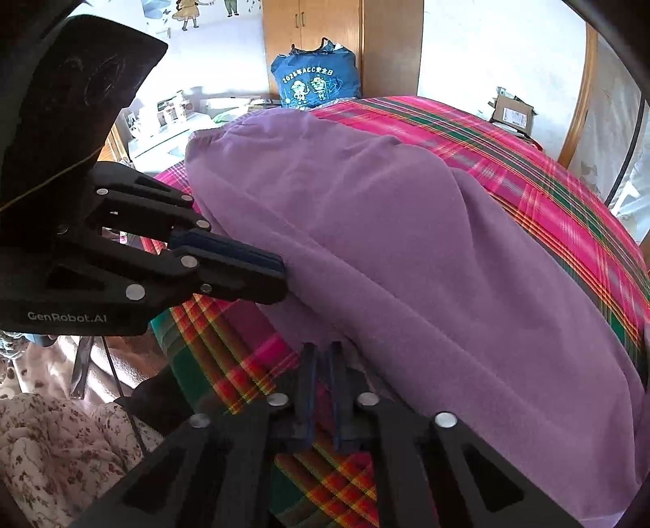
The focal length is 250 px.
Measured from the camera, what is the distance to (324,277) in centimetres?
12.2

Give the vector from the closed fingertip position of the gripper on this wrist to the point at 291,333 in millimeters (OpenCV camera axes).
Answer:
(-18, -10, 3)

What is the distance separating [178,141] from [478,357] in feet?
3.79

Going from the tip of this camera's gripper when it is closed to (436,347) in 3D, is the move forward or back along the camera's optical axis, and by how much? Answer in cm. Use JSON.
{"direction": "back", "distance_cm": 2.4}

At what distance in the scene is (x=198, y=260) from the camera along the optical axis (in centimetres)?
8.7

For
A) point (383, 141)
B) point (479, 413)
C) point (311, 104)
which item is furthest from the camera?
point (311, 104)

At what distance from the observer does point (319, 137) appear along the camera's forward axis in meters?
0.25

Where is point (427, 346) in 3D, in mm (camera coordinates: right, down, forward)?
(49, 29, 106)

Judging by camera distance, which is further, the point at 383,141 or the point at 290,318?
the point at 383,141

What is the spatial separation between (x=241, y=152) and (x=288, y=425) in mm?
267

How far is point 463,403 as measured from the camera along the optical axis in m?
0.09

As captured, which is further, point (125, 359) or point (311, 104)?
point (311, 104)

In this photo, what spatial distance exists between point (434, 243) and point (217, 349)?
0.485ft

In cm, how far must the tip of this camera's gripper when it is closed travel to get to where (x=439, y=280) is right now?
8.0

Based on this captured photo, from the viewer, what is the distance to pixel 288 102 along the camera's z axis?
2.261 ft

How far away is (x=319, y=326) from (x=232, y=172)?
0.19 m

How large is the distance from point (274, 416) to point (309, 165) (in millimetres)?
210

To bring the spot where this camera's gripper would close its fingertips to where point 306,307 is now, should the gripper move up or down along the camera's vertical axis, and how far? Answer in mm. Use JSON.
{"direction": "up", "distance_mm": 24}

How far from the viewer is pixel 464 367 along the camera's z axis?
0.10 metres

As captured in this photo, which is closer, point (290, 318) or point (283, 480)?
point (283, 480)

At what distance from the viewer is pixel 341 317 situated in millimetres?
117

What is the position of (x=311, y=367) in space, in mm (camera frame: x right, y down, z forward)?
(-5, 34, 98)

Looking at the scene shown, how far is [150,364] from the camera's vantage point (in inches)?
14.87

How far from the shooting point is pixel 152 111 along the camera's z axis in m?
0.83

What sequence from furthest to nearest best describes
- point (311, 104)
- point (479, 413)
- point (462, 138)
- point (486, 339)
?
point (311, 104) → point (462, 138) → point (486, 339) → point (479, 413)

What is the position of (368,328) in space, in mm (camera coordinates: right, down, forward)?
(21, 20, 112)

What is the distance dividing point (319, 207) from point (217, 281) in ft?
0.37
